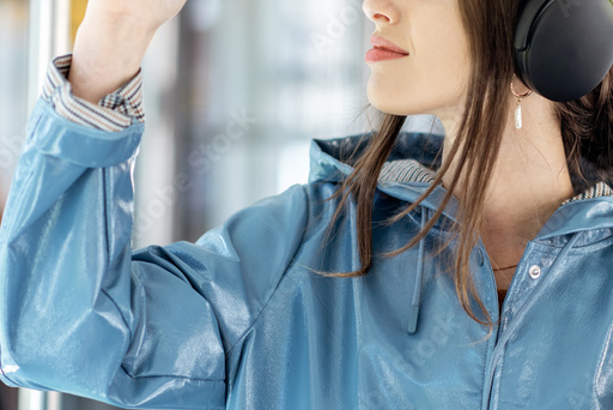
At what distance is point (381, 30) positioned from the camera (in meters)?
1.21

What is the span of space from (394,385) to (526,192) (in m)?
0.31

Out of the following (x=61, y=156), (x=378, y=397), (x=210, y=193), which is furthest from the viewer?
(x=210, y=193)

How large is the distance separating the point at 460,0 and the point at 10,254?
57cm

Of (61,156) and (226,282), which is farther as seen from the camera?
(226,282)

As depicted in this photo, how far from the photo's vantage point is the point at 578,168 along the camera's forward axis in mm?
1368

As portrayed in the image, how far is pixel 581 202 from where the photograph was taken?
4.00 feet

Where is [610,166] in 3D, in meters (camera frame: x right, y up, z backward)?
(0.40, 0.05, -1.41)

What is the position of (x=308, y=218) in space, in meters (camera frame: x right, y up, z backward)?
(0.00, -0.02, -1.24)

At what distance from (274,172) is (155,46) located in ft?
1.82

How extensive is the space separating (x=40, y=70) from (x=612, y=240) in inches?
27.4

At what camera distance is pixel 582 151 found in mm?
1422

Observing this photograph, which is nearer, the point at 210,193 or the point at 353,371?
the point at 353,371

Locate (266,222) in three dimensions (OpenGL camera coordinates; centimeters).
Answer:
(-5, -2, -121)

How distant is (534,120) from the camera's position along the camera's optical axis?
4.31 ft

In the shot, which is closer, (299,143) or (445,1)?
(445,1)

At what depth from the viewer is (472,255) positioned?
3.92 feet

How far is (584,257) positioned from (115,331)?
0.55 metres

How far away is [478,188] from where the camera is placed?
1.20m

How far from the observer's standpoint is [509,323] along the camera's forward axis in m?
1.17

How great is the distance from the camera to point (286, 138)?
11.2 feet

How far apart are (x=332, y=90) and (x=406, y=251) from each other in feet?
7.49

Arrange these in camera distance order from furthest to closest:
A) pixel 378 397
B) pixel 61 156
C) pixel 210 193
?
pixel 210 193 > pixel 378 397 > pixel 61 156
